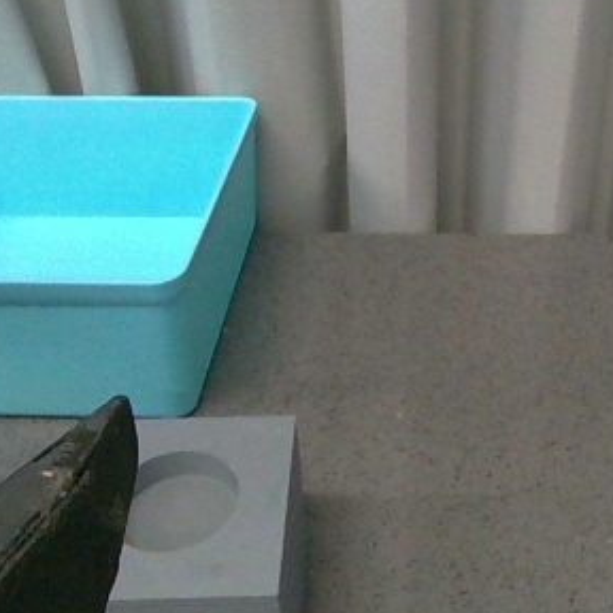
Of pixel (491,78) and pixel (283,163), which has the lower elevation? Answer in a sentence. The one that's lower is pixel (283,163).
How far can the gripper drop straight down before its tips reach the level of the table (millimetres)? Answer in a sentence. The tool tip's height over the table is 264mm.
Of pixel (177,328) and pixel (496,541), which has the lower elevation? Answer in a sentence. The one that's lower is pixel (496,541).
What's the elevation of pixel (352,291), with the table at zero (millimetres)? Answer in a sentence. Pixel (352,291) is 0mm above the table.
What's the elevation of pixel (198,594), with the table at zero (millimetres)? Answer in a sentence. Pixel (198,594) is 77mm above the table.
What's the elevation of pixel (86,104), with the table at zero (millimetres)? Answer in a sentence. Relative to the table, the height of pixel (86,104) is 97mm.
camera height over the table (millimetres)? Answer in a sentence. The lens's height over the table is 335mm.
